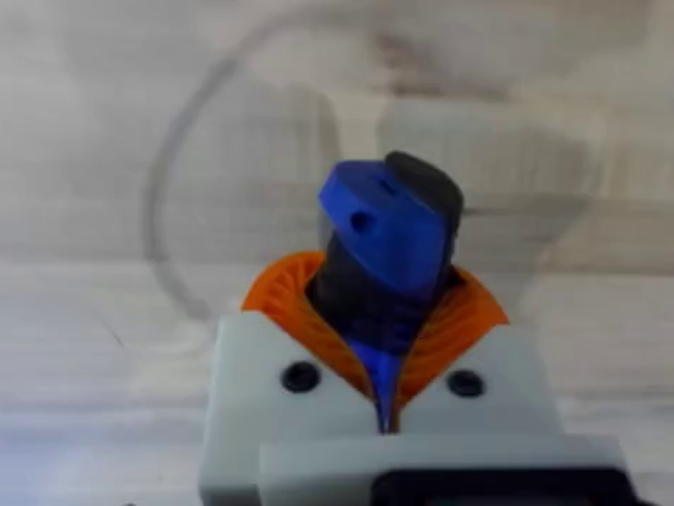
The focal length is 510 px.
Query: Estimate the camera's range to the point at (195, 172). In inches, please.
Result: 10.5 inches.
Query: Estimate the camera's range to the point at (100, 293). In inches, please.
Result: 11.3 inches.
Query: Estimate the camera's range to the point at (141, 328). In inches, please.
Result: 11.6 inches.
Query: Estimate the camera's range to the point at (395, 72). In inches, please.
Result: 9.9 inches.
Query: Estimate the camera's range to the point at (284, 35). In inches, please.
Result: 9.6 inches.
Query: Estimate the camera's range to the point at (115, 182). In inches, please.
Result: 10.5 inches.
